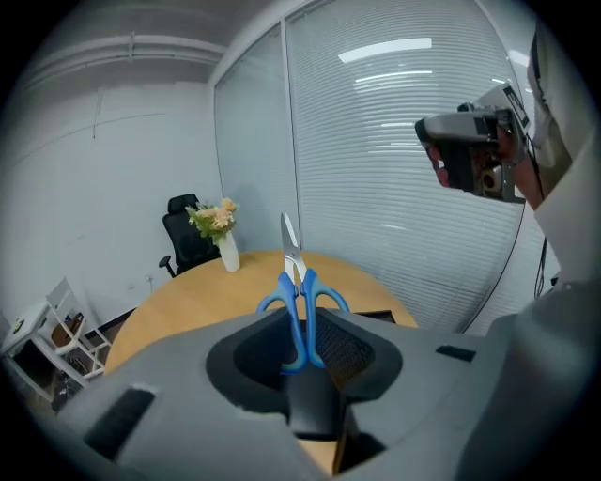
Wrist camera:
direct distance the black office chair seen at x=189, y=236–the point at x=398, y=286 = 73 inches
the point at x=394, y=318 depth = 13 inches
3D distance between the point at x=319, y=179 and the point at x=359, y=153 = 9 inches
